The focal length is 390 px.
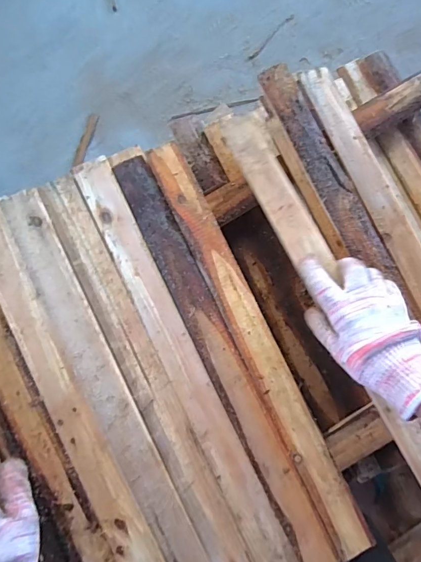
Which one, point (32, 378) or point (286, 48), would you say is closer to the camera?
point (32, 378)

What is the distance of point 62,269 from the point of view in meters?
0.450

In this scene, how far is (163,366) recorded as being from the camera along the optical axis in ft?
1.476

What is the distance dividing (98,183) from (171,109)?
3.730ft

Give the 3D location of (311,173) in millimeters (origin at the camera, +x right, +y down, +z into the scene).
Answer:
(124, -132, 461)

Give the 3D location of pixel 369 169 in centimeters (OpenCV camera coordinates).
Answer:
(20.2, -14.1, 47.1)

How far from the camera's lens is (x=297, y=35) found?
4.891 ft

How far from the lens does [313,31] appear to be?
4.897 ft

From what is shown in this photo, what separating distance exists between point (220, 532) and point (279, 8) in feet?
5.735

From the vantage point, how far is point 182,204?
0.456 metres

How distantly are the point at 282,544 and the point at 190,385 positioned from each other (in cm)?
19.4

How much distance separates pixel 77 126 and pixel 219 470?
1.367 m

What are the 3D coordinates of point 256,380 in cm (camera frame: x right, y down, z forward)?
(5.3, 10.9, 44.8)

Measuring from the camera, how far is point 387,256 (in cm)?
45.2

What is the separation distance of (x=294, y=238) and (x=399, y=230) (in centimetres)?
13.7

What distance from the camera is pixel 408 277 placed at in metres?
0.465

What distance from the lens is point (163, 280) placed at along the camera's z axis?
455 mm

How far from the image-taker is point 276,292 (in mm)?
513

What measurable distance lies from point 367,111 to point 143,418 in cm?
46.7

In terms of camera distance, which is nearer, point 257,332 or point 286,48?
point 257,332

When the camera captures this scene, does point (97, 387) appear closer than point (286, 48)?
Yes
